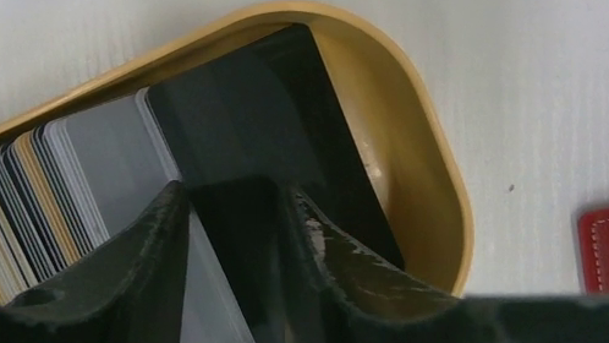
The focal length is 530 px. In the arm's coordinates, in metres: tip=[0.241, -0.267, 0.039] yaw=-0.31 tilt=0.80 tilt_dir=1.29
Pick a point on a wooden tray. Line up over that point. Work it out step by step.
Wooden tray: pixel (384, 98)
Going straight down, the gripper lands at: (232, 193)
Gap right in the image ≈ 0.046 m
Gap up in the image ≈ 0.026 m
Image right, in the arm's axes = (cos(yaw), sin(yaw)) = (cos(-0.31), sin(-0.31)) = (0.952, -0.305)
Image up, in the arm's axes = (-sin(yaw), cos(yaw)) = (0.305, 0.952)
Move = gap right * image right + gap up * image up = 0.046 * (0.952, -0.305) + 0.026 * (0.305, 0.952) = (0.052, 0.011) m
New position = tip + move = (0.241, -0.267) + (0.052, 0.011) = (0.293, -0.256) m
Distance to move = sqrt(0.052^2 + 0.011^2) = 0.053 m
Lined up before the move (within 0.02 m)? 0.053 >= 0.02, so no
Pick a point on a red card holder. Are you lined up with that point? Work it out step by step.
Red card holder: pixel (607, 224)
Going straight down, the gripper lands at: (232, 193)
Gap right in the image ≈ 0.122 m
Gap up in the image ≈ -0.016 m
Image right, in the arm's axes = (cos(yaw), sin(yaw)) = (cos(-0.31), sin(-0.31)) = (0.952, -0.305)
Image up, in the arm's axes = (-sin(yaw), cos(yaw)) = (0.305, 0.952)
Move = gap right * image right + gap up * image up = 0.122 * (0.952, -0.305) + (-0.016) * (0.305, 0.952) = (0.111, -0.052) m
New position = tip + move = (0.241, -0.267) + (0.111, -0.052) = (0.352, -0.319) m
Distance to move = sqrt(0.111^2 + (-0.052)^2) = 0.123 m
Lined up (within 0.02 m)? 0.123 >= 0.02, so no
